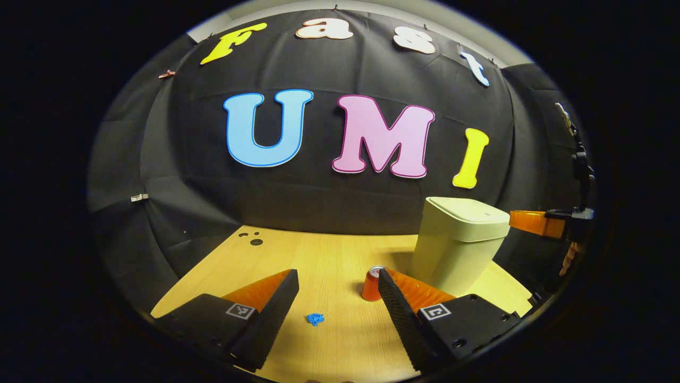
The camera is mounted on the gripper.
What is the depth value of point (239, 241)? About 0.564 m.
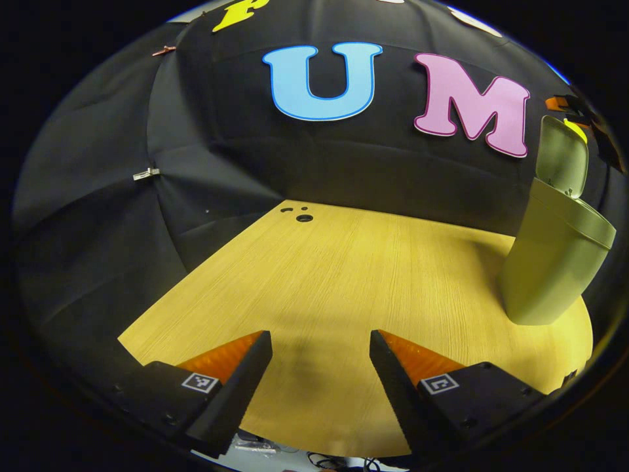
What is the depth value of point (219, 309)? About 0.323 m.
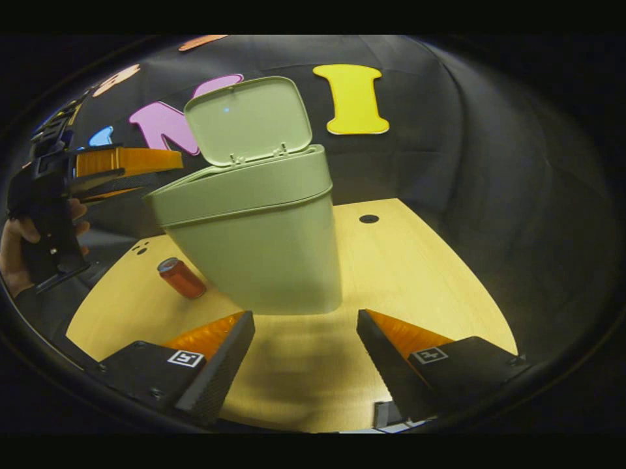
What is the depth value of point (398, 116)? About 0.455 m.
